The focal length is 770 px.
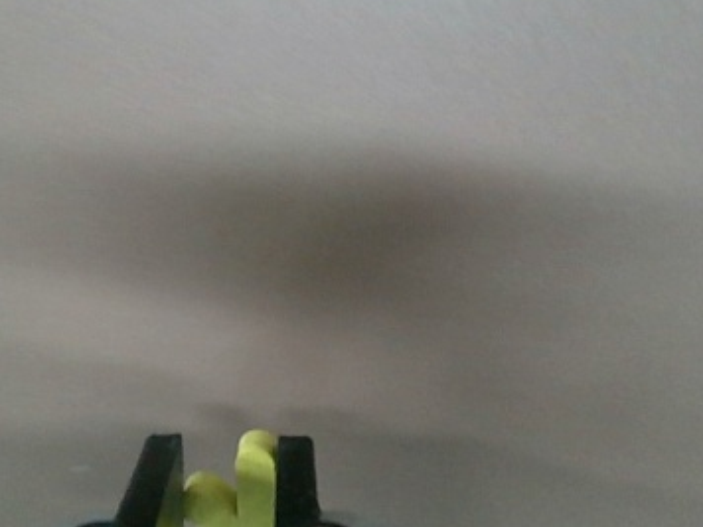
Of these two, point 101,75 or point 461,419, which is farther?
point 461,419

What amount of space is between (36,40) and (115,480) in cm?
11.2

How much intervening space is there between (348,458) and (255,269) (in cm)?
5.3

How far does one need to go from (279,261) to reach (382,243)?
24 mm

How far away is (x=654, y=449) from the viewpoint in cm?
19.3

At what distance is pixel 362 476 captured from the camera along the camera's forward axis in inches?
7.68

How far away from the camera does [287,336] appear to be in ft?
0.608

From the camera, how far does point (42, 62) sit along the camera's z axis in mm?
168

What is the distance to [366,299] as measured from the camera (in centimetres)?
18.3

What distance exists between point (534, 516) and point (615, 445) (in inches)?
1.04

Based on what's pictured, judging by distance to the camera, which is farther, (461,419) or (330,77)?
(461,419)

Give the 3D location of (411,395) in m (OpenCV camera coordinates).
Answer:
(0.014, 0.031, 0.189)

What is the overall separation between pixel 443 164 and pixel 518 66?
0.027 meters

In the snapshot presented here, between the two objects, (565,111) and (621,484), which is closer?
(565,111)

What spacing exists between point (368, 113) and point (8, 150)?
8.5cm

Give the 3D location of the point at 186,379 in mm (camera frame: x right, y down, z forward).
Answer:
(-41, 28, 189)

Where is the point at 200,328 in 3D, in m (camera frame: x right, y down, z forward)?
(-0.037, 0.016, 0.185)

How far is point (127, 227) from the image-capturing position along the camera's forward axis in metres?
0.178

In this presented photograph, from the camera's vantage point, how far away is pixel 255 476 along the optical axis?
155 millimetres

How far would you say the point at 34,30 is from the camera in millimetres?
166

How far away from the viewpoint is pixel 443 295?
0.182m
